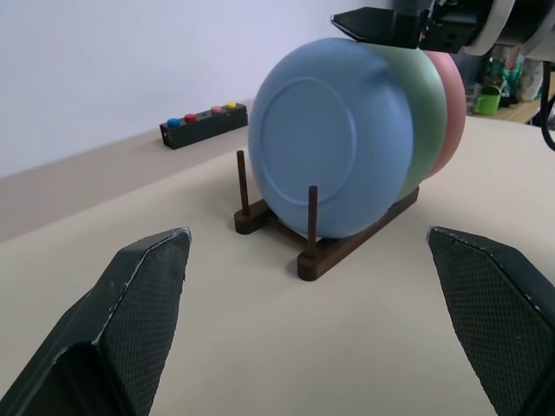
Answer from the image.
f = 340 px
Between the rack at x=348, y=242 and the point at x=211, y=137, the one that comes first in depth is the rack at x=348, y=242.
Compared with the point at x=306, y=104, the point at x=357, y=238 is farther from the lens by two inches.
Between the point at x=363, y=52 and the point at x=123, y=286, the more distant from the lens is the point at x=363, y=52.
